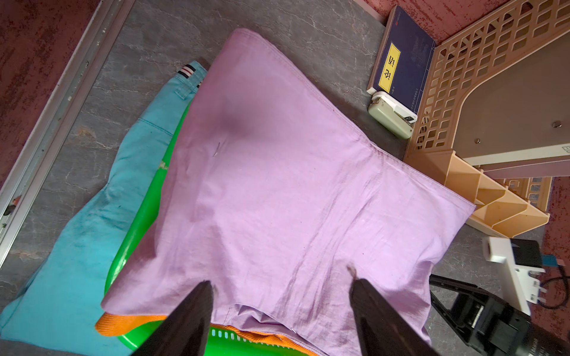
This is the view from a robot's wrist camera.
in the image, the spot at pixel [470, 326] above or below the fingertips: below
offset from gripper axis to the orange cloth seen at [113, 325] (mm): 127 to the left; 72 down
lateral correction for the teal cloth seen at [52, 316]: left
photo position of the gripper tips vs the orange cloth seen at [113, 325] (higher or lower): higher
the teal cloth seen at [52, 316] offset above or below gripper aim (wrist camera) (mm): 145 down
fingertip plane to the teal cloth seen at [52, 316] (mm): 70
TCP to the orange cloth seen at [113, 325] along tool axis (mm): 23
